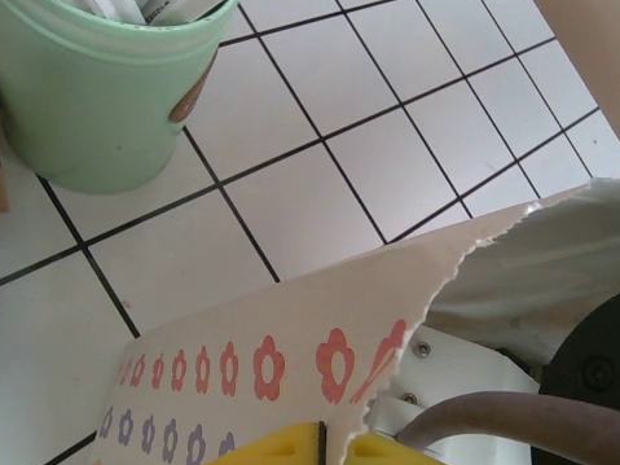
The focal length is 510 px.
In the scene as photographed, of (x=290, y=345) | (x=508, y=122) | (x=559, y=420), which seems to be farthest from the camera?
(x=508, y=122)

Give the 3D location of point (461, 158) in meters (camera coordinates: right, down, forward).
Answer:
(0.142, -0.069, 0.482)

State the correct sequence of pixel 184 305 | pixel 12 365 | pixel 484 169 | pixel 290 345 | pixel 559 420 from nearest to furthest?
pixel 559 420 → pixel 290 345 → pixel 12 365 → pixel 184 305 → pixel 484 169

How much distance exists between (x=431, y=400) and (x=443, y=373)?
0.034 ft

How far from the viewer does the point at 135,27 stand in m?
0.194

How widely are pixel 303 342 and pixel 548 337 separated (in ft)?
0.307

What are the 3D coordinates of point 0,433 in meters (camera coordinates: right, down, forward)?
(-0.160, 0.104, 0.260)

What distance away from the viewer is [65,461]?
26.7cm

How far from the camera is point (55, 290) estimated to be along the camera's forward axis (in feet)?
0.966

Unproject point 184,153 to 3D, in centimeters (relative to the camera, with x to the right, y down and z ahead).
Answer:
(-8.7, -5.4, 36.0)

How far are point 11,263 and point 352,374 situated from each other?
26.6cm

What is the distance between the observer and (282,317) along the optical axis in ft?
0.416

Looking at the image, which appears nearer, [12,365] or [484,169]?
[12,365]

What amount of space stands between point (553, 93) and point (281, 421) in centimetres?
59.2

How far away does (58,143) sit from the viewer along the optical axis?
0.273 meters

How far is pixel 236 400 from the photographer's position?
0.130 m

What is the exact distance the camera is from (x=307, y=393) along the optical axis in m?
0.101

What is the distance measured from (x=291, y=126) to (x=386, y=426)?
0.295 meters

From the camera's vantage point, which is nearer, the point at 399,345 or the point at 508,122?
the point at 399,345

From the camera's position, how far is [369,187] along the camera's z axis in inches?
16.60

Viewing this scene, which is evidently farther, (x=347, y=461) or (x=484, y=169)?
(x=484, y=169)

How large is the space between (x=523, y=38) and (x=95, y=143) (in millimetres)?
514

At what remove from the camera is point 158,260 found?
12.85 inches
